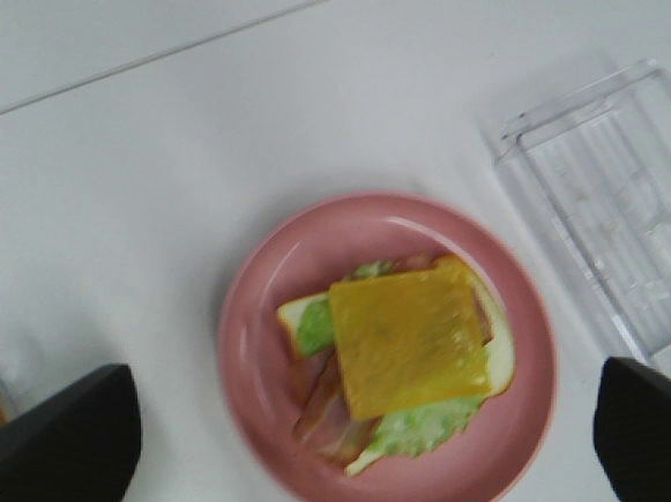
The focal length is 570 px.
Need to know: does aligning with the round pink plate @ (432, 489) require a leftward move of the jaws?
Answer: nope
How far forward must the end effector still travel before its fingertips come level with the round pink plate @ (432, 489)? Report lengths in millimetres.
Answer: 172
